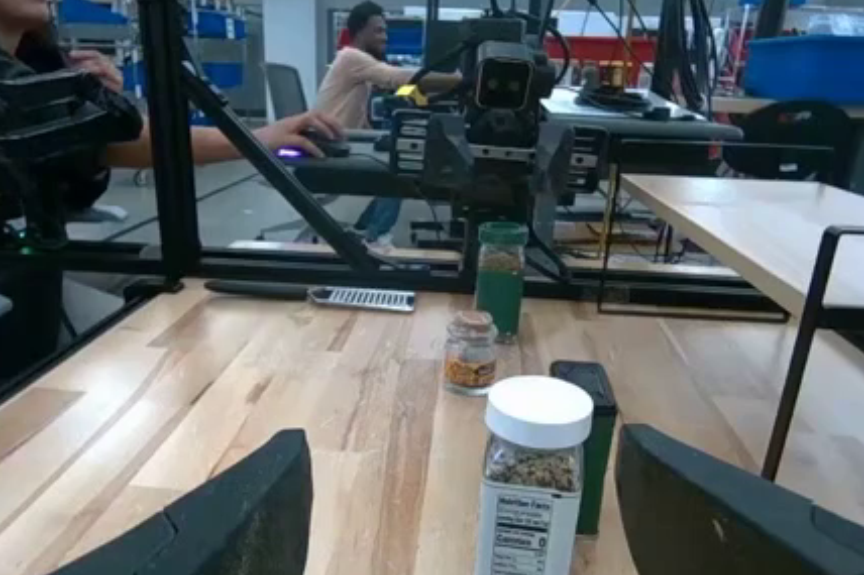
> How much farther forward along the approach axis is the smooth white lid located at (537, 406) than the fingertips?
15.1 cm
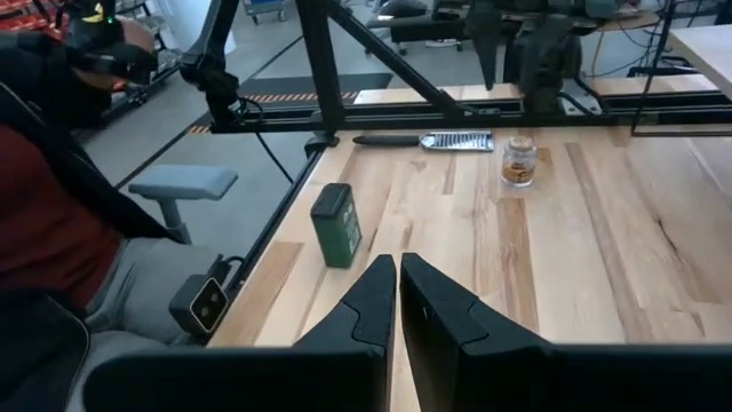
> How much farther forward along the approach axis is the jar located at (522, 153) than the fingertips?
36.5 cm
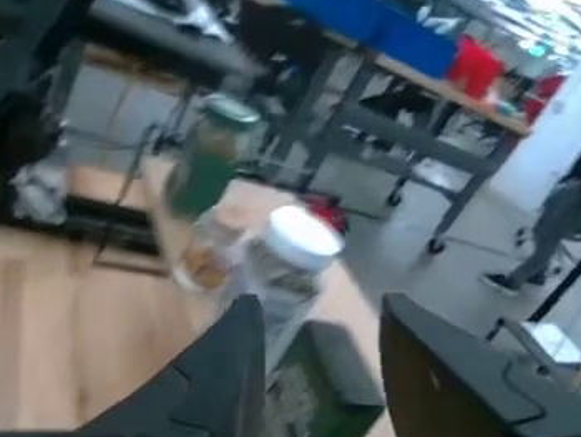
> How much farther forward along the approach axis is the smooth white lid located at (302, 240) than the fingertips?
18.9 cm
